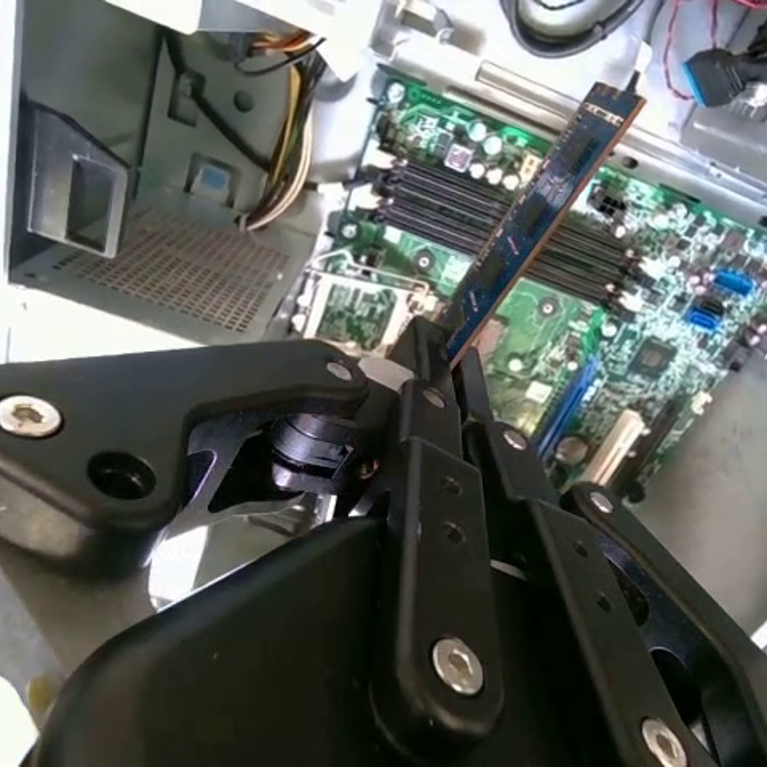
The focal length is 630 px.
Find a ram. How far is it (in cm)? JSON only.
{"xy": [539, 206], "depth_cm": 14.4}
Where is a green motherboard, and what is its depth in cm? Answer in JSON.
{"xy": [668, 240], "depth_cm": 33.8}
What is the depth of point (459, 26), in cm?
30.3
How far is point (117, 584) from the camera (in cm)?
6.6
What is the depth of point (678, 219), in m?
0.333
